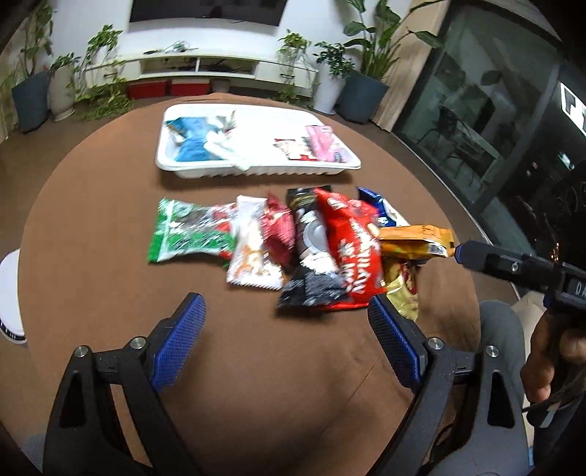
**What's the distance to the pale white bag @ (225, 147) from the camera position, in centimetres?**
about 26.7 cm

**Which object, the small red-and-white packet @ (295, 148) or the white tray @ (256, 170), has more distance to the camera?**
the small red-and-white packet

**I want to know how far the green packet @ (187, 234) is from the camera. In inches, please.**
about 7.9 in

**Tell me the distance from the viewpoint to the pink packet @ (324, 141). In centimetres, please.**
about 38.3 cm

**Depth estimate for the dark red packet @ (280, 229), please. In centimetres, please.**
about 19.9 cm

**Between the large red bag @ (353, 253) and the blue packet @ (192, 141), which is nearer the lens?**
the large red bag

